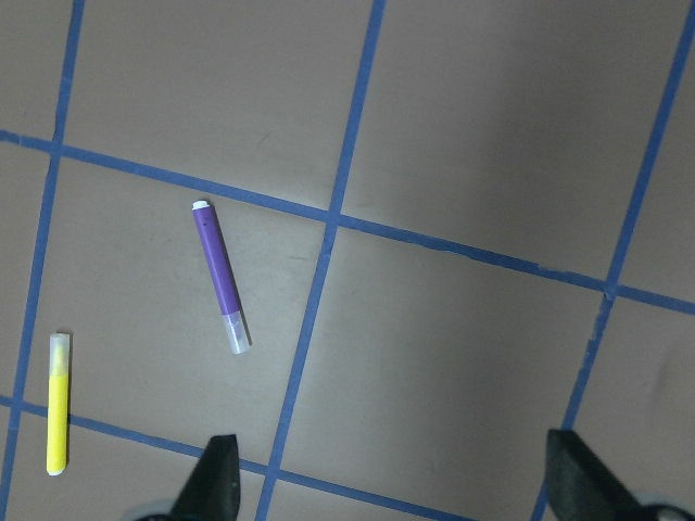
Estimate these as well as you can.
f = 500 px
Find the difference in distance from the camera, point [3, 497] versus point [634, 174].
0.065 meters

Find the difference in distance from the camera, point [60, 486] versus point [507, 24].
0.073 meters

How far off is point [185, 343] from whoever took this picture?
0.448 meters

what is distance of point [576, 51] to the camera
0.400 meters

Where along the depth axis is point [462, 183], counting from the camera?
0.419 meters

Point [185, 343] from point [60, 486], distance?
0.190 meters

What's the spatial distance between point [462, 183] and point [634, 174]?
0.140 meters

